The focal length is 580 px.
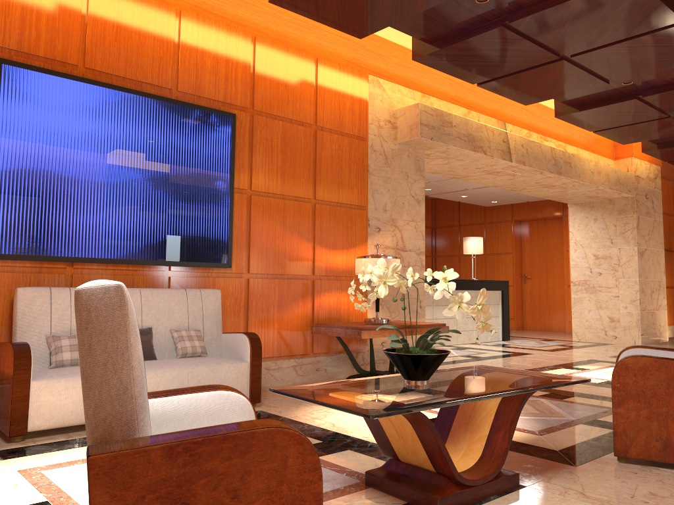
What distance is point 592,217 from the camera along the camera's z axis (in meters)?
11.5

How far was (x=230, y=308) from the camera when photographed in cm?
538

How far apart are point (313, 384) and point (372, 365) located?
115 inches

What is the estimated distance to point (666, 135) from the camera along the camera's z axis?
8.66m

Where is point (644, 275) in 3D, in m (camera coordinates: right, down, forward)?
(5.77, 0.86, 10.95)

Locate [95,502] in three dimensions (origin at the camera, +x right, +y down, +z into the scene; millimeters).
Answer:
(-537, 607, 1295)

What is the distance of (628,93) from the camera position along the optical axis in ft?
23.4

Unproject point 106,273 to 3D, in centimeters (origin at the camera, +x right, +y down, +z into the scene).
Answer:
(-185, 35, 467)

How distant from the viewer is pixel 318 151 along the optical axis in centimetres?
622

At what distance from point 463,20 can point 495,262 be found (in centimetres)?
1009

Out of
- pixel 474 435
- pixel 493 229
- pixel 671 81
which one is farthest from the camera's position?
pixel 493 229

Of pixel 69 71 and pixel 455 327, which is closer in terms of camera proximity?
pixel 69 71

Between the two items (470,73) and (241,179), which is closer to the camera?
(241,179)

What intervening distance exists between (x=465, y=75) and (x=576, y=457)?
4.25 metres

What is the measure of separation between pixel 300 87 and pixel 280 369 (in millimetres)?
2895

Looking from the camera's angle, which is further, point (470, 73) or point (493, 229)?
point (493, 229)

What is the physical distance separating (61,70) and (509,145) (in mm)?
5804

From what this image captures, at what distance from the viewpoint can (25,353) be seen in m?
3.59

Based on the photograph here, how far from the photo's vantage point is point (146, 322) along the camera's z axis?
178 inches

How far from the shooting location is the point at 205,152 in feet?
17.2

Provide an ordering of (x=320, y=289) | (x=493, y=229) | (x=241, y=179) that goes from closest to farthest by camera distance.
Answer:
(x=241, y=179)
(x=320, y=289)
(x=493, y=229)

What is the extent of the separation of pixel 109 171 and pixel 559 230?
11.5 meters

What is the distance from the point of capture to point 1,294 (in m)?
4.15
